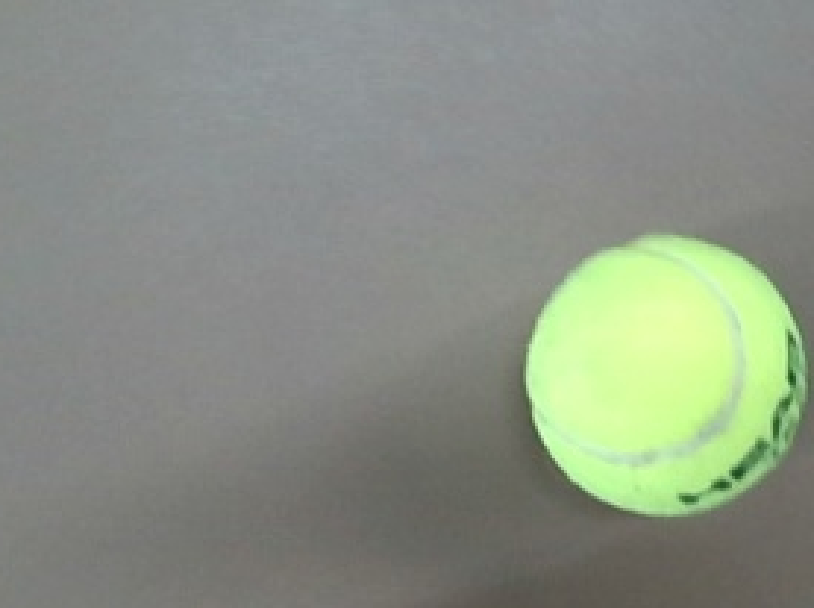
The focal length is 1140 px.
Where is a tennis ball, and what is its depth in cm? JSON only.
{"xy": [665, 365], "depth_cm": 25.8}
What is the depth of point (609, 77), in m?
0.297
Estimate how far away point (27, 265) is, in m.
0.301
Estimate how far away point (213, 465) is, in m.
0.307
